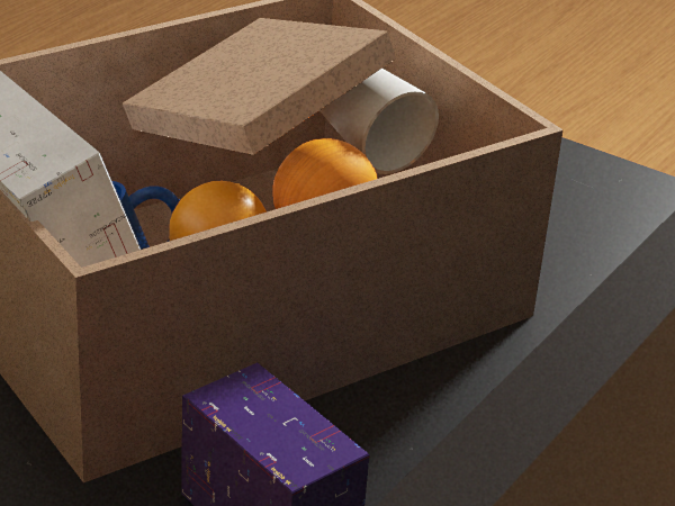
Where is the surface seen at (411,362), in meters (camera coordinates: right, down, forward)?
(0.056, 0.084, 1.192)

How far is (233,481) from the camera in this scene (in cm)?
98.8

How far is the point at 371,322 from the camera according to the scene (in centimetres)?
114.4

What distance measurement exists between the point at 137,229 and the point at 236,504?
0.258 metres

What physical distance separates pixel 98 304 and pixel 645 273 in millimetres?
611

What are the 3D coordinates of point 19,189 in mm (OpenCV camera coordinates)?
(-208, -42, 1010)

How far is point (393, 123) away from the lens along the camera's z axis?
49.35 inches

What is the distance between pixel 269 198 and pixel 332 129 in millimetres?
95

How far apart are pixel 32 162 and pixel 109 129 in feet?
0.856

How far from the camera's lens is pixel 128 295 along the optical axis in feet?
3.263

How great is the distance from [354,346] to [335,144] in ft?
0.501

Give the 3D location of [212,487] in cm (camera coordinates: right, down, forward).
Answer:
(-8.2, 15.3, 101.3)

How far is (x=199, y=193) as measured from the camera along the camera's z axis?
113.8 centimetres

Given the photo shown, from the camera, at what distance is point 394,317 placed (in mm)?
1157

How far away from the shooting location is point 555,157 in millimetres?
1172

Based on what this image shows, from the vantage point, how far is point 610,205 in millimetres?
1406

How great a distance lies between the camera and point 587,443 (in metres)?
0.385
